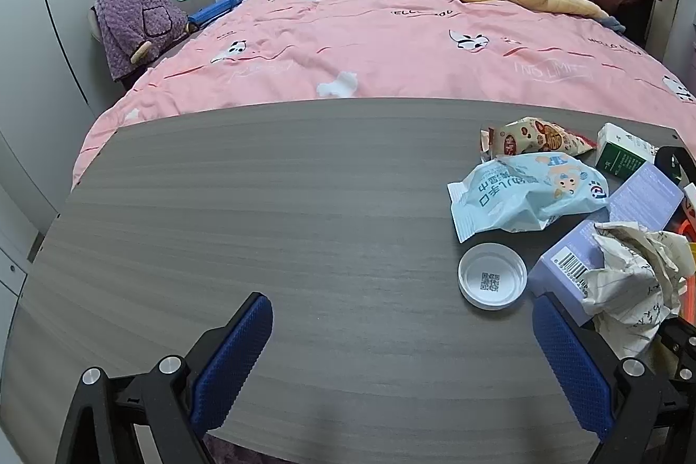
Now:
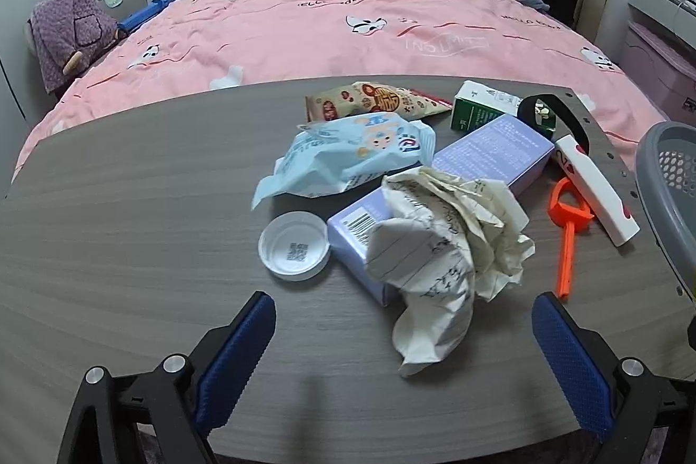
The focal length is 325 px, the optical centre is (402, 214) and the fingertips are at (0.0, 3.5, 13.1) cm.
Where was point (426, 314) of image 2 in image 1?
[623, 341]
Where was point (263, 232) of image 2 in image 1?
[461, 262]
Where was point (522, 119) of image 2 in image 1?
[660, 167]
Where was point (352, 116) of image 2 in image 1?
[531, 153]
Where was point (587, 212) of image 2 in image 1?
out of view
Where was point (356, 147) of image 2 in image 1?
[553, 188]
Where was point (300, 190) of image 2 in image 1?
[508, 226]
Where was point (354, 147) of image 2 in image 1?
[551, 188]
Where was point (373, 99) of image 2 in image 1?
[544, 137]
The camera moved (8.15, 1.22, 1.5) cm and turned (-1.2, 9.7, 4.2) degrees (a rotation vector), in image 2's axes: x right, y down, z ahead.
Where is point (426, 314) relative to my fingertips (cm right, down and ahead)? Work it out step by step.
In image 1: (623, 341)
Lens distortion: too large to triangulate
Depth ≈ 12.8 cm
Right of the camera ≈ 1.0 cm
Down from the camera ≈ 4.1 cm
From the fingertips = (right, down, depth) − fingertips = (1.0, 4.1, 12.8) − (0.0, 3.5, 13.1) = (1.0, 0.6, -0.3) cm
Between the fingers? yes
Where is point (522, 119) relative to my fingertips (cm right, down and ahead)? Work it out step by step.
In image 1: (660, 167)
Lens distortion: too large to triangulate
Depth ≈ 21.5 cm
Right of the camera ≈ 8.7 cm
Down from the camera ≈ -6.9 cm
From the fingertips = (right, down, depth) − fingertips = (8.7, -6.9, 21.5) − (0.0, 3.5, 13.1) = (8.7, -10.4, 8.4) cm
Between the fingers? no
